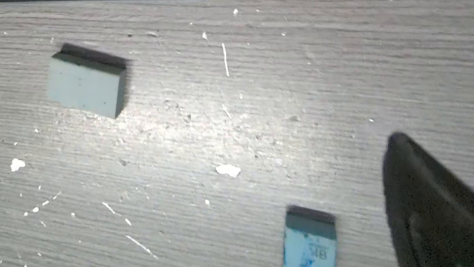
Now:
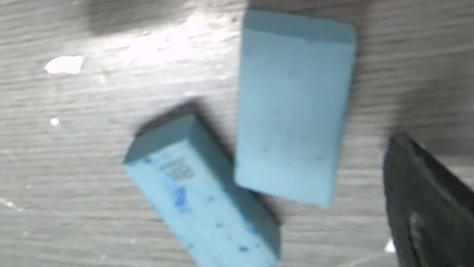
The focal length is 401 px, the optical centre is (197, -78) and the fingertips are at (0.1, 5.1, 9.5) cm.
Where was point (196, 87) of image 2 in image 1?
[304, 203]
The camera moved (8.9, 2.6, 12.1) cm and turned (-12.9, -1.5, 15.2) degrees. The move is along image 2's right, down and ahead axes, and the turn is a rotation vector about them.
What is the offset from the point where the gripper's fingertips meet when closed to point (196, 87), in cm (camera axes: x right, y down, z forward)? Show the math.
Same point in image 1: (304, 203)
Lens distortion: small
Corrected for the turn = (304, 203) rotated by (12.9, 1.5, -15.2) degrees = (355, 54)
Shift in x = 355 − 196 = 159 px
Pixels from centre = 355 − 197 = 158 px
Depth = (focal length × move right − pixels from centre × move ahead) ÷ shift = (401 × 8.9 − 158 × 12.1) ÷ 159 = (3568.9 − 1911.8) ÷ 159 = 1657.1 ÷ 159 = 10.4 cm
Right of the camera ≈ 0.0 cm
Down from the camera ≈ 4.0 cm
Offset = (right, down, depth) − fingertips = (0.0, 4.0, 10.4) − (0.1, 5.1, 9.5) = (-0.1, -1.1, 0.9) cm
Would the fingertips close on that exact spot? maybe
